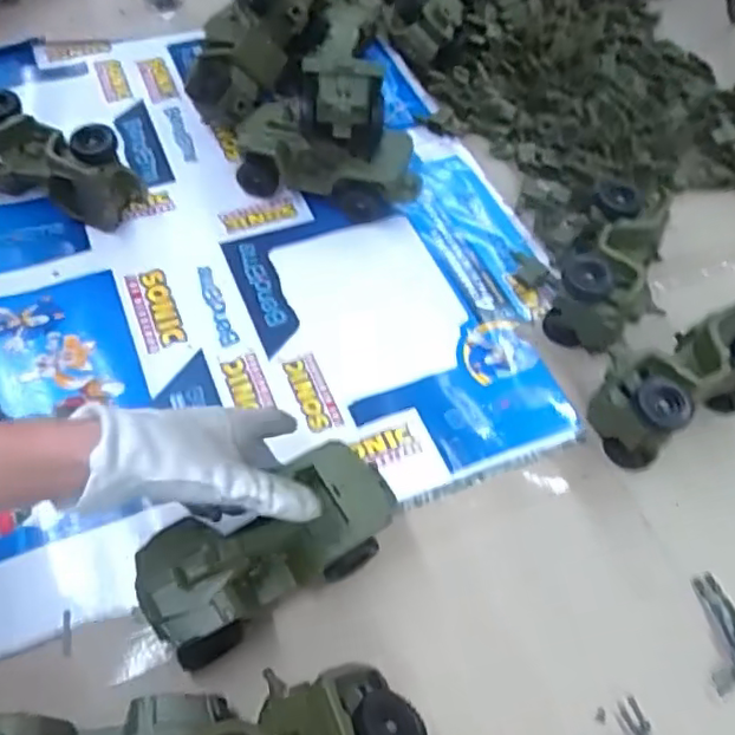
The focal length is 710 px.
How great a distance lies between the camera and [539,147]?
0.78 m

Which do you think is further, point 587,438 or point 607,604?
point 587,438

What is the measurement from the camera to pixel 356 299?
0.67 m

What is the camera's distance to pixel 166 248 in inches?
27.84

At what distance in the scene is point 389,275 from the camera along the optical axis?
688mm

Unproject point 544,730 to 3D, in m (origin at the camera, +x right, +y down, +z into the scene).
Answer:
(0.122, 0.251, 0.489)

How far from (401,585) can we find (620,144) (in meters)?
0.51

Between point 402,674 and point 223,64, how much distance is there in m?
0.61

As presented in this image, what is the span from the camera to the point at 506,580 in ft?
1.79

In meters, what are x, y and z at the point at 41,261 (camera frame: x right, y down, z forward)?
(-0.323, -0.105, 0.701)

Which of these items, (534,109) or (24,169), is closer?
(24,169)

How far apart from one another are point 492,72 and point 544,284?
0.32m

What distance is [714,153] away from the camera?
79.2 cm

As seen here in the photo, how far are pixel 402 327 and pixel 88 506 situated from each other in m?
0.35

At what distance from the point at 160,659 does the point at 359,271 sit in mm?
382

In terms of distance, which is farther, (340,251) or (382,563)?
(340,251)

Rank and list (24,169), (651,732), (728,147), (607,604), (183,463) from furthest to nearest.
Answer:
(728,147)
(24,169)
(607,604)
(651,732)
(183,463)

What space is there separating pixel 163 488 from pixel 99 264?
1.191 feet

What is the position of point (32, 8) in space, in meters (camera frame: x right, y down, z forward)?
(-0.441, -0.472, 0.932)

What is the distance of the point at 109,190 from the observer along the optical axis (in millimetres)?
675

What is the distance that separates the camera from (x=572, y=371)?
25.48 inches

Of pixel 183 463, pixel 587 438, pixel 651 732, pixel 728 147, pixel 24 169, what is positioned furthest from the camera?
pixel 728 147

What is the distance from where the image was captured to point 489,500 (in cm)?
57.4
